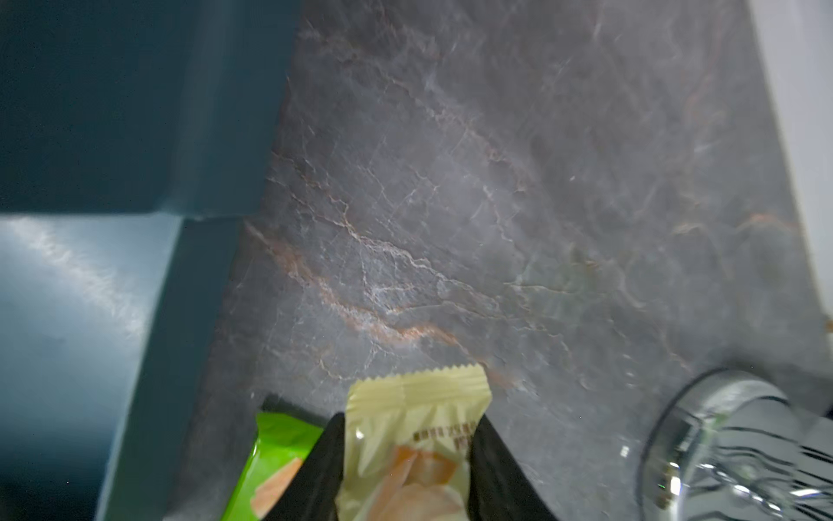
do i go right to grab the green packet at (270, 452)?
Answer:
no
how much left or right till im lined up with the cream packet at (419, 407)
Answer:
0.2 cm to the right
Measured only along the gripper's pointing direction, how far away from the fingertips is the green packet at (270, 452)?
Answer:
around 2.0 cm
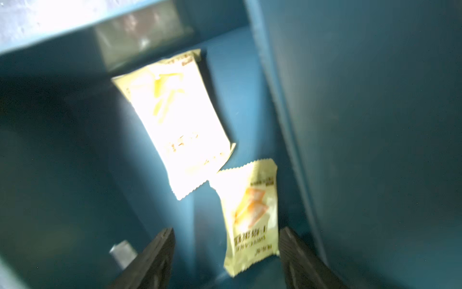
how much left or right till im lined up with the teal plastic drawer at (239, 82)
Answer:
0.9 cm to the right
Measured only along the gripper's pointing direction, how far away from the fingertips is the teal plastic drawer at (239, 82)?
Answer:
around 6.6 cm
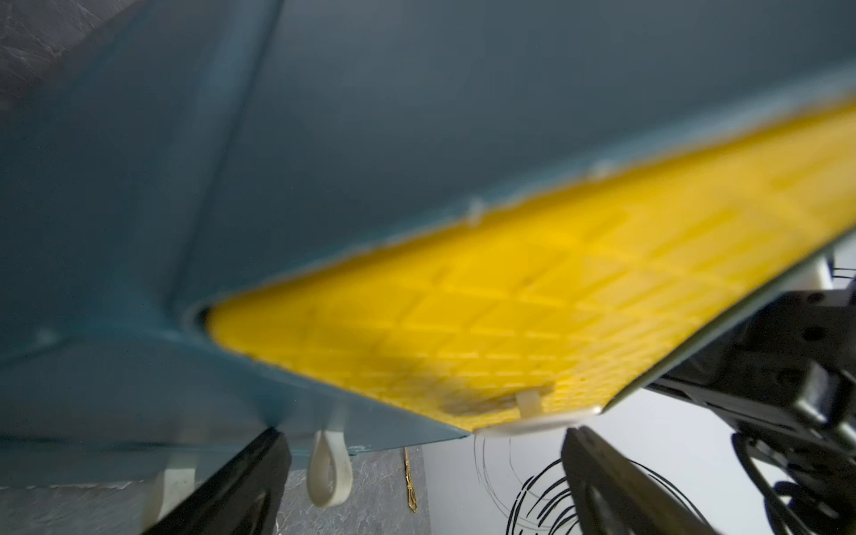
how much left or right till im lined up with the white loop handle at (328, 468)
Answer:
3.4 cm to the left
